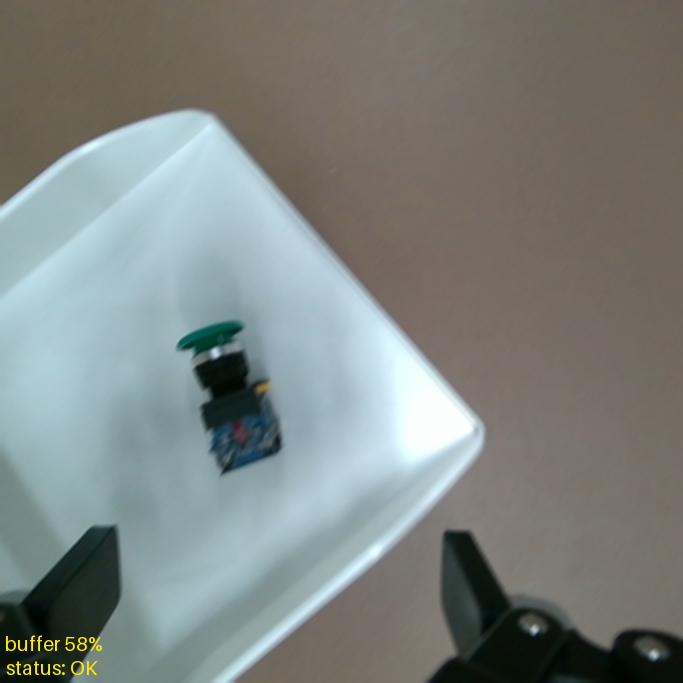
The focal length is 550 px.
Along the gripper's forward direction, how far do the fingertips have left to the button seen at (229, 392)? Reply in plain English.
14.6 cm from the fingertips.
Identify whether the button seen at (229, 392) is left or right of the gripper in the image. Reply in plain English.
I'd say left.
